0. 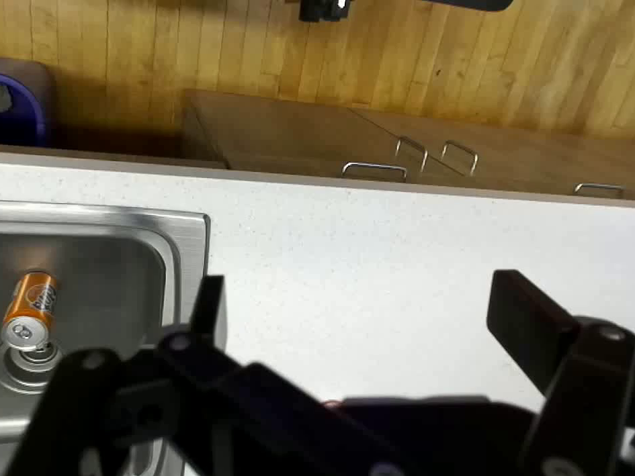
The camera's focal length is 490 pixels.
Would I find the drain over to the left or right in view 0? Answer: left
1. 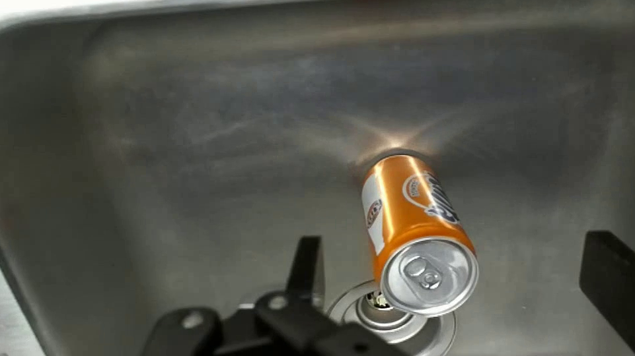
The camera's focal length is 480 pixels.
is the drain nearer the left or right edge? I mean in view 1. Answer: right
